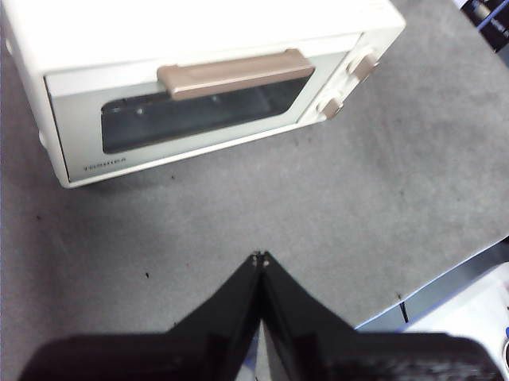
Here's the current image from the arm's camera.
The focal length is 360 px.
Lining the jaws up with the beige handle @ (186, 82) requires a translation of 6 centimeters to the left and 5 centimeters up.
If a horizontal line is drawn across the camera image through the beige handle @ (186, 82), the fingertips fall below it.
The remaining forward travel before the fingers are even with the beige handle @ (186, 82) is 17 centimeters.
